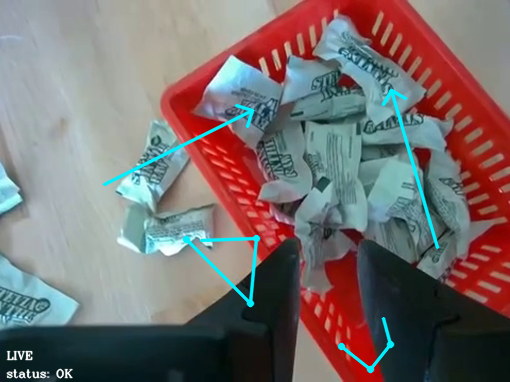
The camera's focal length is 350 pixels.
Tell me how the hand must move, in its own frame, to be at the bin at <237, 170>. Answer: Left by 0.040 m, up by 0.009 m, forward by 0.065 m
